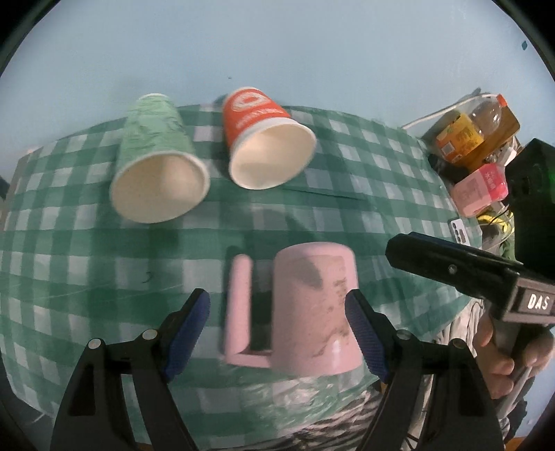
What's the camera's distance to the pink mug at pixel (312, 308)? (Unit: metres)
0.133
Please report the distance between the lens and the orange paper cup at pixel (267, 138). (Unit: metres)
0.224
Tell me how far into the scene point (350, 130) sits, measured from the camera. (Unit: metres)
0.320
Find the depth of point (381, 344). (Unit: metres)
0.065
depth of point (394, 108)
(Unit: metres)
0.319
Can you tell if point (309, 301) is closer to the camera than the green checked tablecloth at pixel (364, 173)?
Yep.
